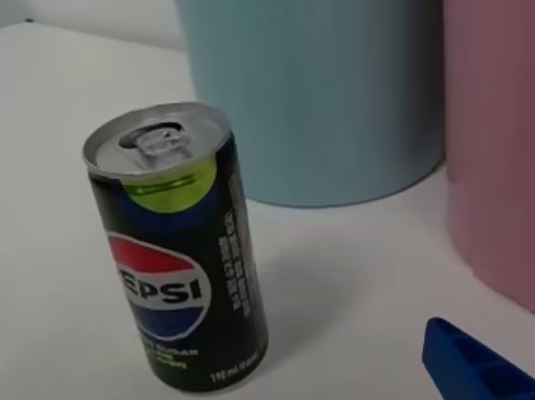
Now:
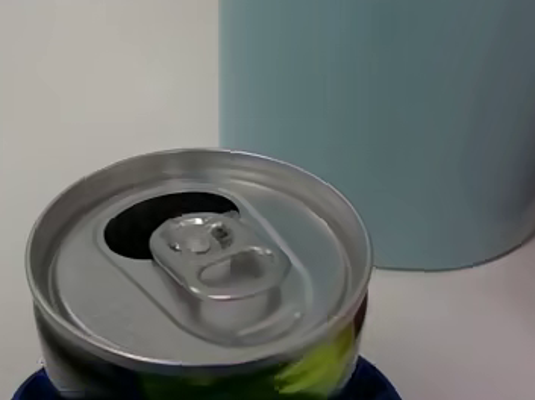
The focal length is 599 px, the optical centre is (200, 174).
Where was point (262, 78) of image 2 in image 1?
[219, 92]
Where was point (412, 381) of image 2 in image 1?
[344, 264]
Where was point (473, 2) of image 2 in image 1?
[322, 16]
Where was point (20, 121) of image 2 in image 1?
[67, 165]
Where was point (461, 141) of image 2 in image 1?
[347, 105]
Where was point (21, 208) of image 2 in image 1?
[75, 215]
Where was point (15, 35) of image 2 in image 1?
[55, 112]
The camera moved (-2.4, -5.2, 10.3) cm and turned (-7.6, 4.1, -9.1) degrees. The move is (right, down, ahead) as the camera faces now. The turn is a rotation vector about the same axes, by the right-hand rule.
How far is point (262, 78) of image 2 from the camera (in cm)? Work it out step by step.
Same point in image 1: (219, 92)
Lens distortion: small
With the camera's turn undone = (219, 92) rotated by (7.6, -4.1, 9.1) degrees = (196, 10)
Parallax in y = 10 − 78 = -68 px
Pixels from centre = 10 − 174 = -164 px
Depth = (focal length × move down − pixels from centre × move ahead) ÷ parallax = (599 × (-5.2) − (-164) × 10.3) ÷ (-68) = (-3114.8 − (-1689.2)) ÷ (-68) = -1425.6 ÷ (-68) = 21.0 cm
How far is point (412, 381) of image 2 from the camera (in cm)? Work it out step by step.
Same point in image 1: (344, 264)
Lens distortion: small
With the camera's turn undone = (344, 264) rotated by (7.6, -4.1, 9.1) degrees = (289, 201)
Parallax in y = 201 − 381 = -180 px
Pixels from centre = 201 − 174 = 27 px
Depth = (focal length × move down − pixels from centre × move ahead) ÷ parallax = (599 × (-5.2) − 27 × 10.3) ÷ (-180) = (-3114.8 − 278.1) ÷ (-180) = -3392.9 ÷ (-180) = 18.8 cm
